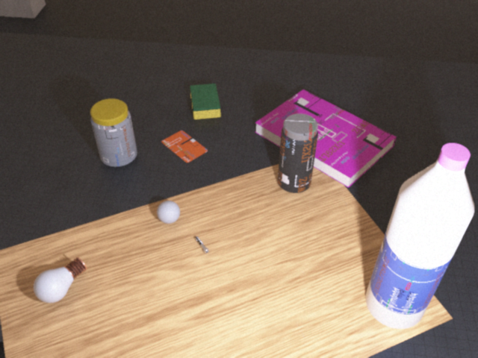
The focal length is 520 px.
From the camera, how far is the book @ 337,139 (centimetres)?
102.0 cm

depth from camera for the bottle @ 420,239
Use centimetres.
61.7 cm

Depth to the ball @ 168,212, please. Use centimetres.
87.1 cm

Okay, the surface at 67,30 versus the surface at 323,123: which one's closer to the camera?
the surface at 323,123

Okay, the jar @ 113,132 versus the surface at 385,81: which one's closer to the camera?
the jar @ 113,132

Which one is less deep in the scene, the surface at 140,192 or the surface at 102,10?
the surface at 140,192

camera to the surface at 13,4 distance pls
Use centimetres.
273.8 cm

